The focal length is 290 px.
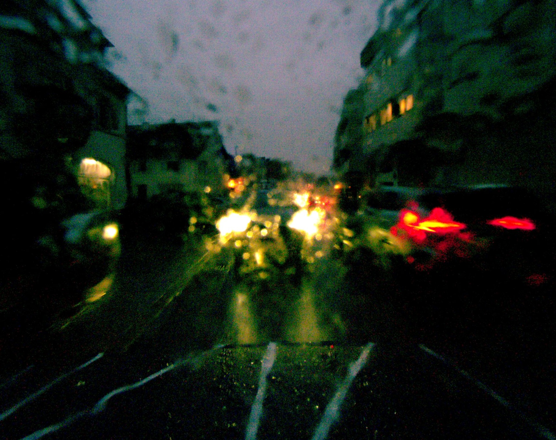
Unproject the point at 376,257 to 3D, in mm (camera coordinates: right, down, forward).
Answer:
(1661, 622, 5030)

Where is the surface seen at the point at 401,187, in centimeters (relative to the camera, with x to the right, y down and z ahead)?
(723, -194, 1703)

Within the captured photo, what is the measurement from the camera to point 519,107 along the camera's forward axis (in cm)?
828

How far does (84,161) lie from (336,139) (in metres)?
41.8

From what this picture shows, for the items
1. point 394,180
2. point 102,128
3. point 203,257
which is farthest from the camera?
point 394,180

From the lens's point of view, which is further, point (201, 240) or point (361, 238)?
point (201, 240)

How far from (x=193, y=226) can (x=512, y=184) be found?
35.1 ft

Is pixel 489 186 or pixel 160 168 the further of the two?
pixel 160 168

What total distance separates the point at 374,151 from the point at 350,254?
13.9 m

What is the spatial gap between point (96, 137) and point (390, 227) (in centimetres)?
1439

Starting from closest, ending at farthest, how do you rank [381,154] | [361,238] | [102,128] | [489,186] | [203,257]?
1. [361,238]
2. [203,257]
3. [489,186]
4. [102,128]
5. [381,154]

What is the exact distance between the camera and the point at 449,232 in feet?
11.4

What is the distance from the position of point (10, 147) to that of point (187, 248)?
261 inches

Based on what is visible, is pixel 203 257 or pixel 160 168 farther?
pixel 160 168

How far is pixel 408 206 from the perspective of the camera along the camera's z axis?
436cm

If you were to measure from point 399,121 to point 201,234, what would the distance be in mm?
11460

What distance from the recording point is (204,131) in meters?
32.8

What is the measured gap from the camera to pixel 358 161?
26247mm

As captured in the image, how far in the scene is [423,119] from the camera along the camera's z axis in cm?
1295

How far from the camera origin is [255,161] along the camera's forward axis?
5810cm

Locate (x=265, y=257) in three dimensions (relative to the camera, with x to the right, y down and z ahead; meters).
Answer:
(-0.28, 0.79, 6.26)

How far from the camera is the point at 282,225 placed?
6.21m

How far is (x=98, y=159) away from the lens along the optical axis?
13.9 m
